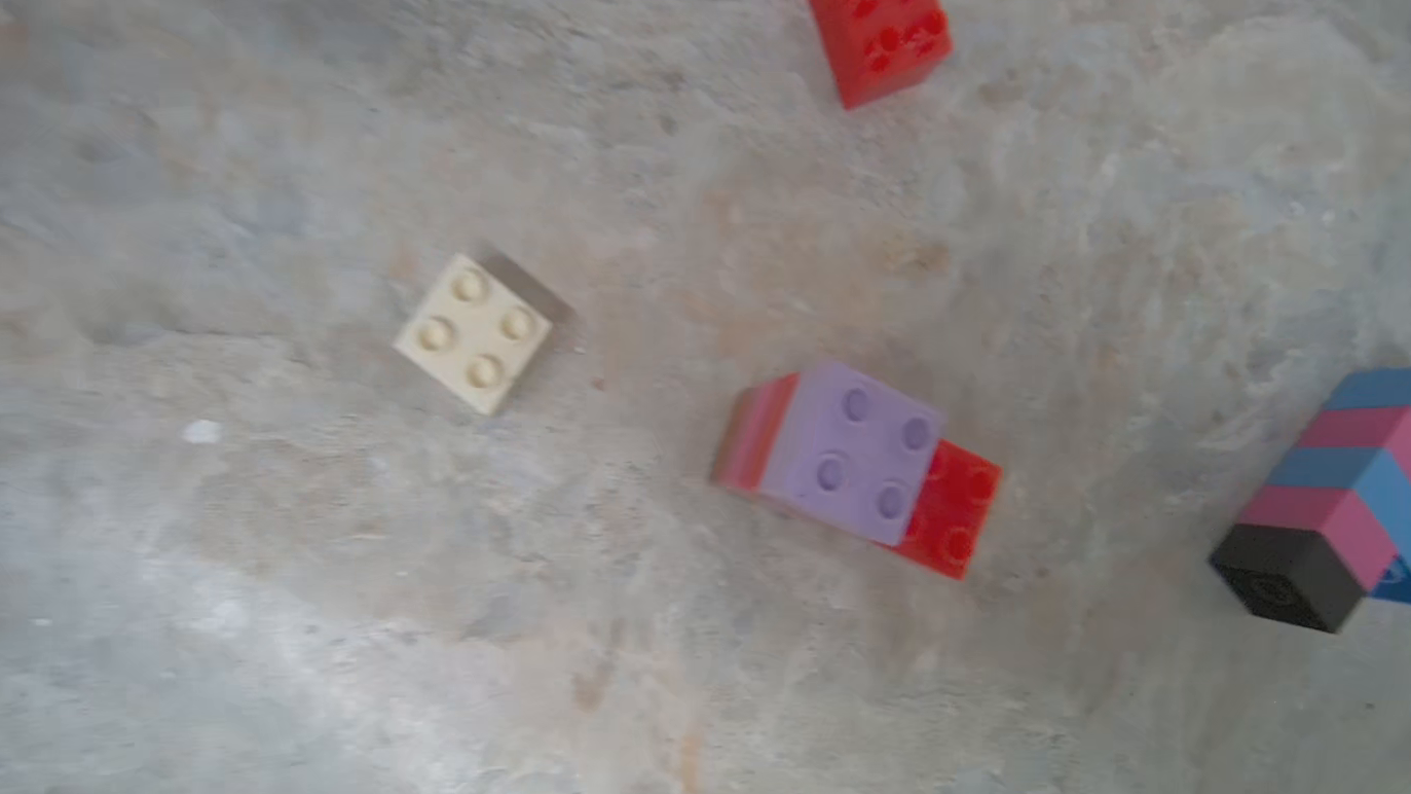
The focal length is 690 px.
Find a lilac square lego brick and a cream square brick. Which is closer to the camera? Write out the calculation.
Lilac square lego brick: at (858, 434), depth ≈ 16.1 cm
Cream square brick: at (475, 335), depth ≈ 19.8 cm
Comparison: 16.1 < 19.8
Closer to the camera: lilac square lego brick
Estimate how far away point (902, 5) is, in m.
0.221
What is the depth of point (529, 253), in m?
0.219
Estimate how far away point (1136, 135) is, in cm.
25.9
